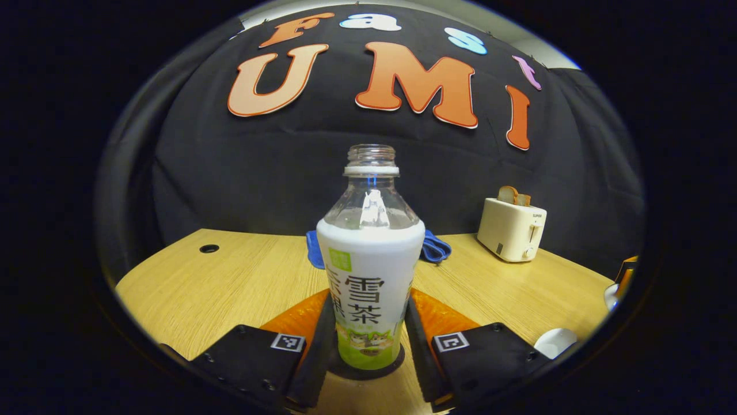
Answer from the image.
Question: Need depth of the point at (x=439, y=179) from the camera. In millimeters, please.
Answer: ~463 mm

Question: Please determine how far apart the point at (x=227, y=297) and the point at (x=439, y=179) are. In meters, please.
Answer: ~0.542 m

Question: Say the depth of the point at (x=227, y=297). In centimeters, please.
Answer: ~18.0 cm

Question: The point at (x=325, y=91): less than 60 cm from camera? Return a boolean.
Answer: True

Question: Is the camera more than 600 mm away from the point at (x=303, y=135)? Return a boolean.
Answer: False

